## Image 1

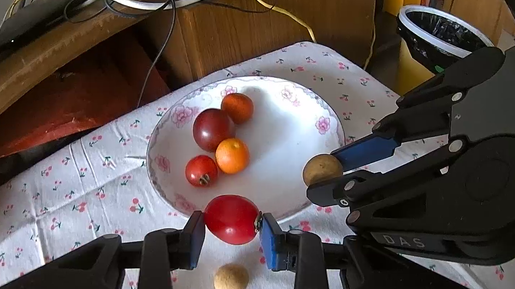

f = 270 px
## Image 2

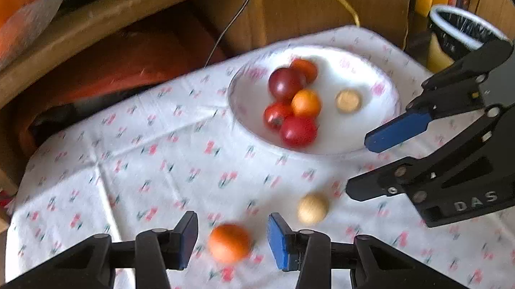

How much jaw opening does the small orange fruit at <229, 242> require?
3.2 cm
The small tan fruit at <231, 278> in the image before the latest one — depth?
17.2 cm
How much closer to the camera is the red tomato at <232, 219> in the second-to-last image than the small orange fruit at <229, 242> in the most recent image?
3.9 cm
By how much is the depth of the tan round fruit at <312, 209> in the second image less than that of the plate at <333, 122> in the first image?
4.1 cm
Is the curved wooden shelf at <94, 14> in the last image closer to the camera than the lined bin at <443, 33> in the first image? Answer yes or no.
yes
